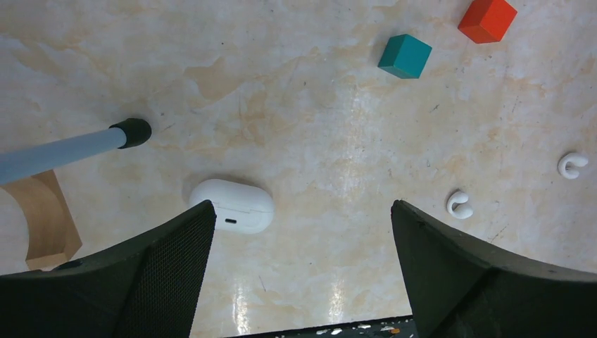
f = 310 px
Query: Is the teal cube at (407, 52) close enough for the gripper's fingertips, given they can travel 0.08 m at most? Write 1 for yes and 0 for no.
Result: 0
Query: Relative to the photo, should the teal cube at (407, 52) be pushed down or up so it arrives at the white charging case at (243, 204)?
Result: down
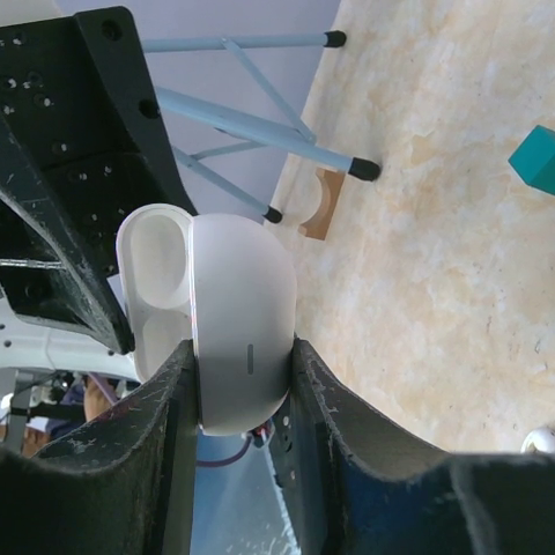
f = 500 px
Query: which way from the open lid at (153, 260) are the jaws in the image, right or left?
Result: right
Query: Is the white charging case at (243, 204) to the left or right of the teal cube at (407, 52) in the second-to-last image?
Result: left
